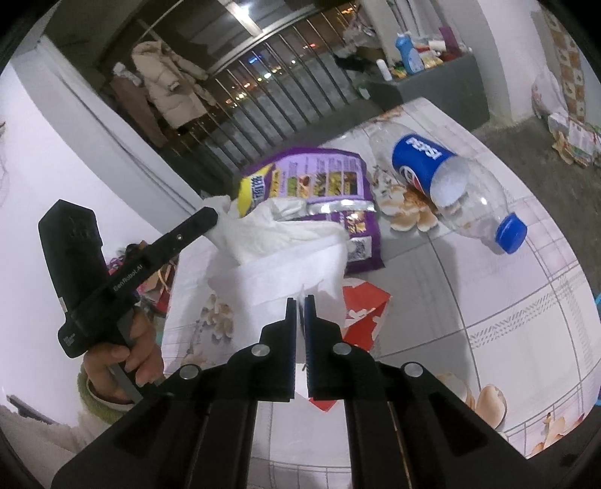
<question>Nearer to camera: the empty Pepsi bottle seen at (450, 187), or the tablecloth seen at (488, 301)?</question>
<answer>The tablecloth</answer>
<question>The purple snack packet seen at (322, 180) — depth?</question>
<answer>About 25.5 centimetres</answer>
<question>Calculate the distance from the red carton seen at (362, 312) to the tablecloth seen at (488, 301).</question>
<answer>About 11.8 centimetres</answer>
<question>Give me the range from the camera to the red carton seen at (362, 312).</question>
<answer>About 19.9 centimetres</answer>
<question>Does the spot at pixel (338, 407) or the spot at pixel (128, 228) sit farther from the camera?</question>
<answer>The spot at pixel (128, 228)</answer>
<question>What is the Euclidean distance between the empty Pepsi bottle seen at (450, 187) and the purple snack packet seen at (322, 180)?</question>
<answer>About 14.0 centimetres</answer>
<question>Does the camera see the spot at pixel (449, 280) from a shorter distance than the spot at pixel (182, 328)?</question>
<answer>Yes</answer>
